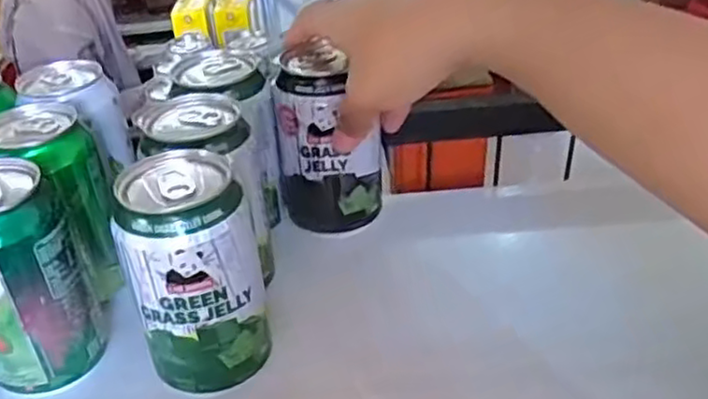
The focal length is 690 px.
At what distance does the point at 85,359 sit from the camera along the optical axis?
346 mm

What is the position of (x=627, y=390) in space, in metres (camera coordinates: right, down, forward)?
(0.141, 0.101, 0.367)

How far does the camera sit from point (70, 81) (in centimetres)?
42.2

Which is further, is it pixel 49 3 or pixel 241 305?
pixel 49 3

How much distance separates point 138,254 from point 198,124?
0.09 meters

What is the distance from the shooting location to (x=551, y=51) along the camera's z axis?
309 mm

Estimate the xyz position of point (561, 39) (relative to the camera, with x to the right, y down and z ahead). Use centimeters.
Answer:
(8.5, -6.6, 30.6)

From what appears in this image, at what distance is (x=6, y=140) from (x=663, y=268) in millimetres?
358

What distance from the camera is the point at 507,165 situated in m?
0.53

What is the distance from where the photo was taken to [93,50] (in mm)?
1716

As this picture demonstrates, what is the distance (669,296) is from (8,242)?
0.34 metres

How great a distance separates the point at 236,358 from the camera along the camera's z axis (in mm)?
331

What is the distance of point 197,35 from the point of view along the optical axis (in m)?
0.74

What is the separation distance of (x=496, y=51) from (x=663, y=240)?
15.2 cm

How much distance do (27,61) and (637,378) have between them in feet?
5.66

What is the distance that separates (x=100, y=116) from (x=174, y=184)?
0.475 ft

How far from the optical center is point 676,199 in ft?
1.00

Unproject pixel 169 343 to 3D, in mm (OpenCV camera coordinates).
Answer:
(-91, 70, 322)

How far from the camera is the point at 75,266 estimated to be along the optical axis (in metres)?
0.34
